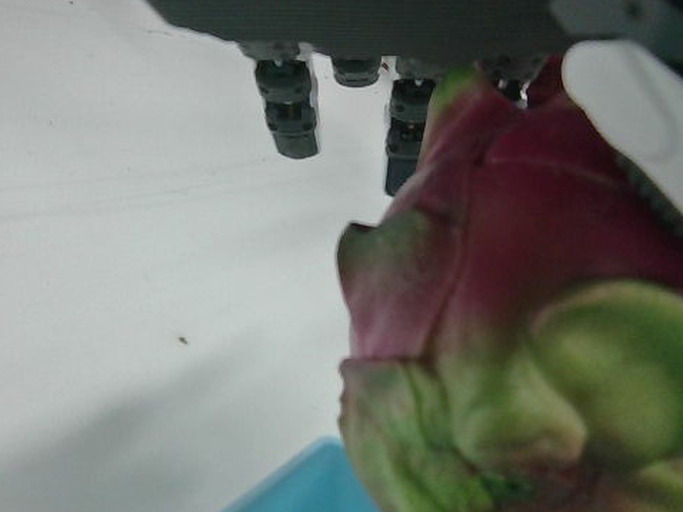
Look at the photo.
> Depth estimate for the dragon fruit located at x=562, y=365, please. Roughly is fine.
9 cm.
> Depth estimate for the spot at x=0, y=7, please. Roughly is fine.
65 cm.
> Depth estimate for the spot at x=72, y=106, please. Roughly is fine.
59 cm.
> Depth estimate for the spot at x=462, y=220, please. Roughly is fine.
11 cm.
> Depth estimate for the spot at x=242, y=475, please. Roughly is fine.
40 cm.
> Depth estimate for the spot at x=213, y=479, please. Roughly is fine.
39 cm.
